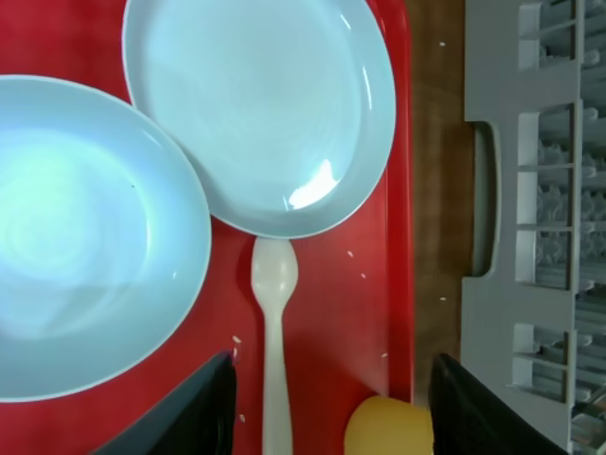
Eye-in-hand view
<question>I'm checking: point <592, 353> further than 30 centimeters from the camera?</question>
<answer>Yes</answer>
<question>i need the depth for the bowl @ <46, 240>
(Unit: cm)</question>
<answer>19.8 centimeters</answer>
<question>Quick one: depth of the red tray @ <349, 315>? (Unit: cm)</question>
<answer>30.7 centimeters</answer>
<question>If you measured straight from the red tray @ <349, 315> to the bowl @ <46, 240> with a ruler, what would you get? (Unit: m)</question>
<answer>0.197 meters</answer>
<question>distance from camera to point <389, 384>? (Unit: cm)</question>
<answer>33.4 centimeters</answer>
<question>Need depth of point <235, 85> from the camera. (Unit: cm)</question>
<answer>24.7 centimeters</answer>
